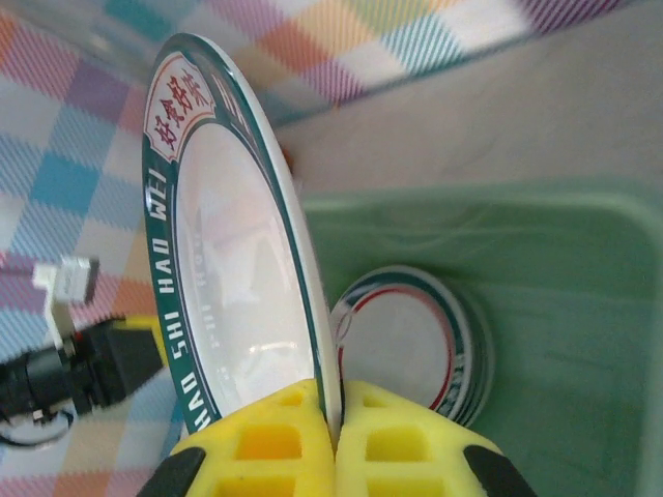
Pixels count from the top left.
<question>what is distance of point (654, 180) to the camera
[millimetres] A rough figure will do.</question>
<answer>The camera depth at point (654, 180) is 342 millimeters.</answer>
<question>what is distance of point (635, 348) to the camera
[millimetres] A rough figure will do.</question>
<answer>The camera depth at point (635, 348) is 318 millimeters.</answer>
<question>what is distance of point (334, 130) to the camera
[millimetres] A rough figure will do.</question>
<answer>The camera depth at point (334, 130) is 683 millimeters.</answer>
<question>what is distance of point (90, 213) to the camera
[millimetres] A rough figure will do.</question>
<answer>The camera depth at point (90, 213) is 711 millimeters.</answer>
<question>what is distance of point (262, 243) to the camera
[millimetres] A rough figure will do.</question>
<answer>The camera depth at point (262, 243) is 152 millimeters.</answer>
